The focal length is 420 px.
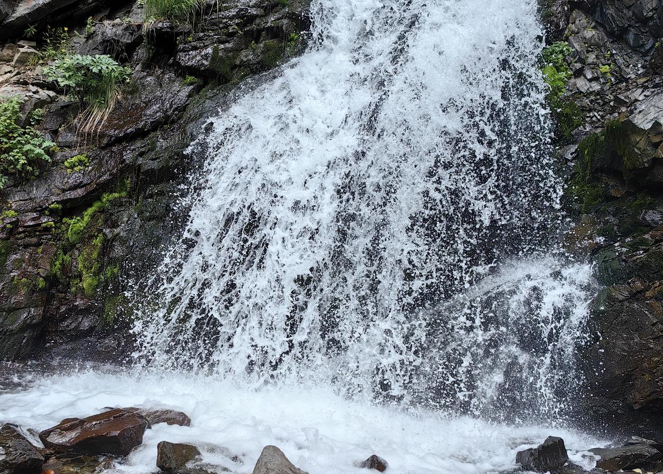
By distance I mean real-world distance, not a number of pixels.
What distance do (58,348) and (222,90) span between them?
4833mm

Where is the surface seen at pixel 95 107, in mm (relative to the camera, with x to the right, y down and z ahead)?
(-4190, -2294, 7480)

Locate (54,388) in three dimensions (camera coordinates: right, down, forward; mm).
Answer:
(-3485, 1910, 5287)

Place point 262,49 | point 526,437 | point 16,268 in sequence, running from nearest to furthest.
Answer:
point 526,437 → point 16,268 → point 262,49

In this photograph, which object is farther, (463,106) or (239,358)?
(463,106)

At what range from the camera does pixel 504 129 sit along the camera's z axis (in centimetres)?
690

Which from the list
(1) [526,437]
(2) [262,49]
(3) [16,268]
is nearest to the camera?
(1) [526,437]

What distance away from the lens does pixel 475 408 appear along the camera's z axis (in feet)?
18.5

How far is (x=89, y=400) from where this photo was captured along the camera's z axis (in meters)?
4.93

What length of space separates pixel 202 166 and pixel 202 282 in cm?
188

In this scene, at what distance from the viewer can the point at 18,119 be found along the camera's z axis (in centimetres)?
709

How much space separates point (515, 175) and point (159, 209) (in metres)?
5.62

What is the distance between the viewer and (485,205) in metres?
6.53

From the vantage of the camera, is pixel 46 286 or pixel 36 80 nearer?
pixel 46 286

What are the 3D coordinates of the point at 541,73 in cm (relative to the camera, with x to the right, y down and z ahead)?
(361, -281, 723)

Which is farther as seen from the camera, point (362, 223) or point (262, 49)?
point (262, 49)

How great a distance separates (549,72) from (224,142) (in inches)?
221

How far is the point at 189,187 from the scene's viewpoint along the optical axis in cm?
665

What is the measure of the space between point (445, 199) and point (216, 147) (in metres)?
3.75

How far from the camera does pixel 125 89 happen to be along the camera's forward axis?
25.2 feet

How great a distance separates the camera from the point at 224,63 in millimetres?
7608

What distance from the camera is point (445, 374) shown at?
584 centimetres

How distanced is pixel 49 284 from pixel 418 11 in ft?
26.1
